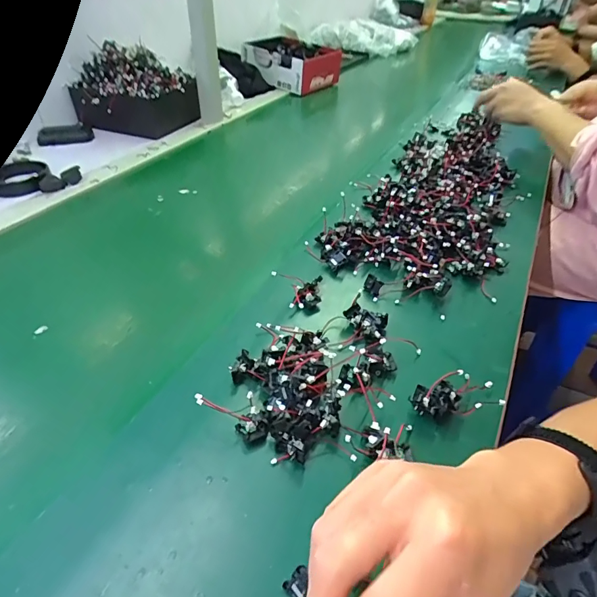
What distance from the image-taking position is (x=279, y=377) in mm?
388

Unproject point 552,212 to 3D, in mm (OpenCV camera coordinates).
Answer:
(512, -174, 841)

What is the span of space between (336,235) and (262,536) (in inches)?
15.41

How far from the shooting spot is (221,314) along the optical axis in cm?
89.6

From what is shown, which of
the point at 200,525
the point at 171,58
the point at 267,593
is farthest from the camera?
the point at 171,58

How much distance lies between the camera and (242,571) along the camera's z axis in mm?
296

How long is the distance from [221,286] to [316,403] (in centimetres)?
56.2

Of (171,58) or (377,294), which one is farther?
(171,58)

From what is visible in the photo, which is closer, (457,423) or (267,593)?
(267,593)

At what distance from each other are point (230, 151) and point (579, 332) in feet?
2.997

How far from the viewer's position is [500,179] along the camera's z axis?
2.399ft

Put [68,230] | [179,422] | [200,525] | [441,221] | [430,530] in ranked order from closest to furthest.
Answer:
1. [430,530]
2. [200,525]
3. [179,422]
4. [441,221]
5. [68,230]

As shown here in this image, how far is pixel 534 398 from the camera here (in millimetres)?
969

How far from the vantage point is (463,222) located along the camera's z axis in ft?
1.899

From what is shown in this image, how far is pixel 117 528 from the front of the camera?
12.22 inches

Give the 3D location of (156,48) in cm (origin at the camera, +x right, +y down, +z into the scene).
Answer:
(-34.0, -60.1, 100.1)

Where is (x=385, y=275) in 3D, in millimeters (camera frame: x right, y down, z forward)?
(115, -30, 551)

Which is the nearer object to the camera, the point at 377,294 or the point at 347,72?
the point at 377,294

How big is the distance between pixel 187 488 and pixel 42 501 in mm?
112

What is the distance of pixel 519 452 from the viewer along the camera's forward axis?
0.261 metres

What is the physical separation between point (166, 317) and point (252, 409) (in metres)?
0.537

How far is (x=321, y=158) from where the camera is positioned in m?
1.448

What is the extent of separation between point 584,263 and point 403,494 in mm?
798
